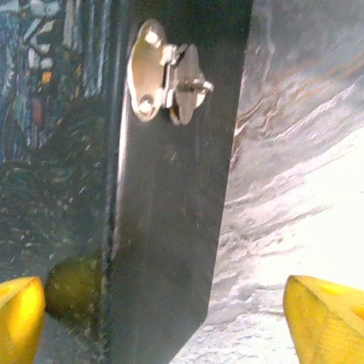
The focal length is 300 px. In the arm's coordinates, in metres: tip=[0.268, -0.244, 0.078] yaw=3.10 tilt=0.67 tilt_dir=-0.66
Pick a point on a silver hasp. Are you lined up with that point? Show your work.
Silver hasp: pixel (163, 72)
Spot straight below the gripper: (163, 294)
Gap right in the image ≈ 0.008 m
Gap up in the image ≈ 0.063 m
Image right, in the arm's axes = (cos(yaw), sin(yaw)) = (cos(3.10), sin(3.10)) = (-0.999, 0.042)
Image up, in the arm's axes = (-sin(yaw), cos(yaw)) = (-0.042, -0.999)
Move = gap right × image right + gap up × image up = 0.008 × (-0.999, 0.042) + 0.063 × (-0.042, -0.999) = (-0.011, -0.063) m
Target = tip + move = (0.268, -0.244) + (-0.011, -0.063) = (0.257, -0.307) m
Length of the move = √((-0.011)² + (-0.063)²) = 0.064 m
Lined up (within 0.02 m)? 0.064 ≥ 0.02, so no
